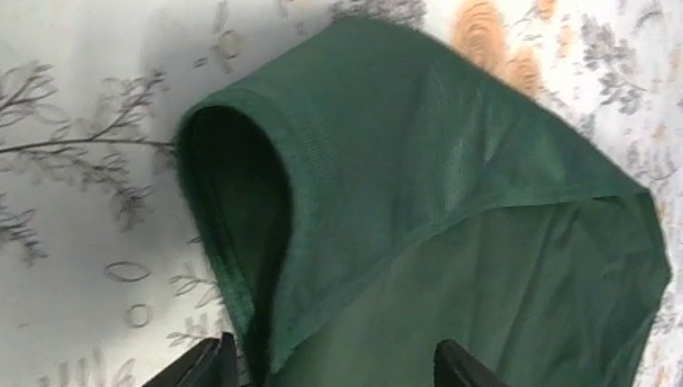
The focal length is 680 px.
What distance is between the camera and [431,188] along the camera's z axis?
0.212m

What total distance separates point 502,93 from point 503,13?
3.4 centimetres

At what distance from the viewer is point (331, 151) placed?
0.550ft

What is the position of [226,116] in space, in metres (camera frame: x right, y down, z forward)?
(-0.026, -0.017, 0.156)

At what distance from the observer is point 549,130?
0.278 metres

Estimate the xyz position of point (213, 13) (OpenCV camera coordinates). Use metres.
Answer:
(-0.029, -0.041, 0.157)

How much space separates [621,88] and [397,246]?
22.4 cm

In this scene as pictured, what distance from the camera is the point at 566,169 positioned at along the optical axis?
0.298 meters

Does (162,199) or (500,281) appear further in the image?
(500,281)

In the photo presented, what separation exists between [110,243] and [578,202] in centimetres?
24.7

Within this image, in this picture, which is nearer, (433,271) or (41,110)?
(41,110)

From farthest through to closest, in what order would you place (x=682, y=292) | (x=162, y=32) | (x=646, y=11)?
(x=682, y=292) → (x=646, y=11) → (x=162, y=32)

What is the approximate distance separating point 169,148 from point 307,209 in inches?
1.36

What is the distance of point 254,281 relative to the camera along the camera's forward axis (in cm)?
16.8

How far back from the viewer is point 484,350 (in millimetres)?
281

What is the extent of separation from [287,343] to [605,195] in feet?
0.754

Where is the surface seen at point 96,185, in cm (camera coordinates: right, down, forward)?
(-5.1, -0.1, 14.0)

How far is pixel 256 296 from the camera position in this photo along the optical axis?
0.168 m

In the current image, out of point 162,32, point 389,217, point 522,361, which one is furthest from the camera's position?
point 522,361

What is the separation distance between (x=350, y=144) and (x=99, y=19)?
0.219 ft

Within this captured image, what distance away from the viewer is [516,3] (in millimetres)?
264

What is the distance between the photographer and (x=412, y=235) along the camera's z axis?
0.683 ft

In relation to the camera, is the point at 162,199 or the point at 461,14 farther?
the point at 461,14
